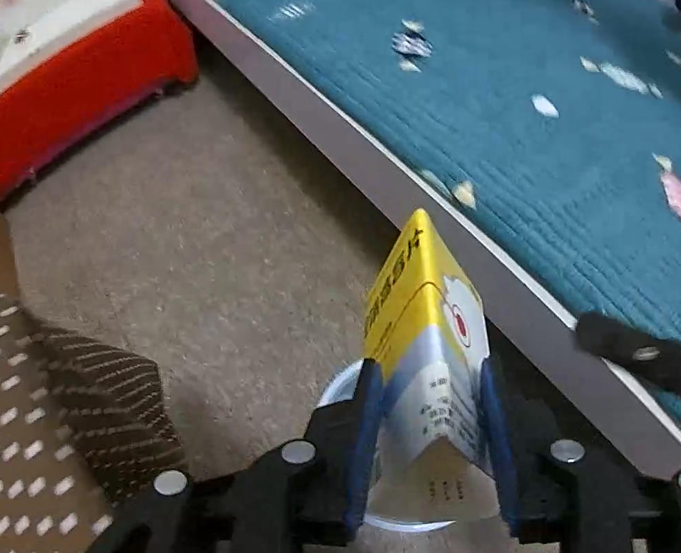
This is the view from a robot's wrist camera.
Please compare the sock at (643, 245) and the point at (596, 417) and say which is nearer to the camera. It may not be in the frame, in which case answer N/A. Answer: N/A
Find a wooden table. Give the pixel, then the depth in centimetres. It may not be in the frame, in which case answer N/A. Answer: N/A
